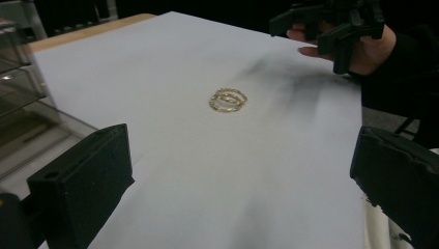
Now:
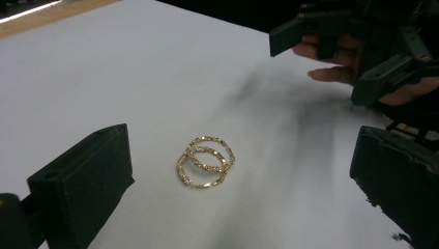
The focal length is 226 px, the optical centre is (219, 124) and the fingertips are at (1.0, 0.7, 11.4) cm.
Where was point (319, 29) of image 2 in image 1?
[304, 19]
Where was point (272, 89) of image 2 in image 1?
[275, 68]
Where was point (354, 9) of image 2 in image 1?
[325, 4]
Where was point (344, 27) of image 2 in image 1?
[320, 16]
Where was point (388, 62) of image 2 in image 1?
[337, 27]
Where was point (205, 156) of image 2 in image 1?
[227, 97]
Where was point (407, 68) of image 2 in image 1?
[349, 31]
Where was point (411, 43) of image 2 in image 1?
[353, 17]
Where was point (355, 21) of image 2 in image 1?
[326, 11]
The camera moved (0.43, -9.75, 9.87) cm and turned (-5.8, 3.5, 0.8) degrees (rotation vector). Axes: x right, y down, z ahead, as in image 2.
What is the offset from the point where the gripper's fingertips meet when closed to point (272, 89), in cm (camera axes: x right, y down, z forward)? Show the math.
Same point in image 1: (275, 68)
Lens distortion: small
Without the rotation = (275, 68) rotated by (5.8, -3.5, -0.8) degrees = (261, 43)
Disparity in y = 43 - 89 = -46 px
Pixels from centre = 43 - 124 = -81 px
Depth = (focal length * move down - pixels from centre * move ahead) / disparity = (226 * (-9.75) - (-81) * 9.87) / (-46) = (-2203.5 - (-799.47)) / (-46) = -1404.03 / (-46) = 30.5 cm
Right of the camera = (x - centre x) * depth / focal length = (272 - 219) * 30.5 / 226 = 7.2 cm
Down from the camera = (y - centre y) * depth / focal length = (89 - 124) * 30.5 / 226 = -4.7 cm
From the fingertips = (right, down, depth) - fingertips = (7.2, -4.7, 30.5) - (1.0, 0.7, 11.4) = (6.2, -5.4, 19.1) cm
Between the fingers? no
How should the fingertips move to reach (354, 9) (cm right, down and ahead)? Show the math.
Same point in image 1: (325, 4)
Lens distortion: small
Without the rotation = (325, 4) rotated by (5.8, -3.5, -0.8) degrees = (313, -25)
Disparity in x = 313 - 354 = -41 px
Pixels from centre = 313 - 219 = 94 px
Depth = (focal length * move right - pixels from centre * move ahead) / disparity = (226 * 0.43 - 94 * 9.87) / (-41) = (97.18 - 927.78) / (-41) = -830.6 / (-41) = 20.3 cm
Right of the camera: about 12.3 cm
Down from the camera: about -10.4 cm
From the fingertips = (right, down, depth) - fingertips = (12.3, -10.4, 20.3) - (1.0, 0.7, 11.4) = (11.3, -11.1, 8.9) cm
Between the fingers? no
